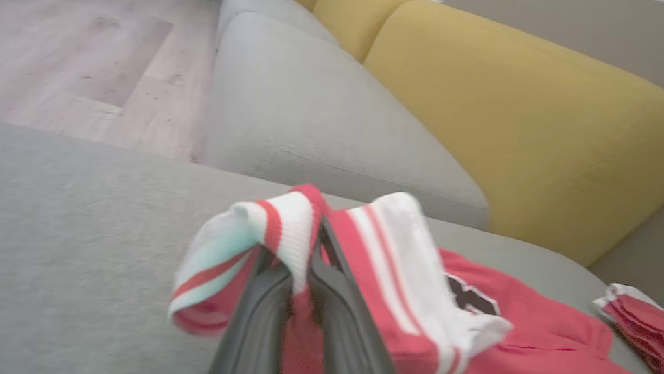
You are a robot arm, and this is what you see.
Taking depth into account, the wooden floor at (31, 39) and the spot at pixel (105, 337) are 144.7 cm apart.
The yellow backrest at (517, 107) and the spot at pixel (376, 158) sit about 42.2 cm from each other.
The image puts the wooden floor at (31, 39) at a depth of 106.1 cm.
Looking through the camera, the yellow backrest at (517, 107) is about 80.6 cm away.
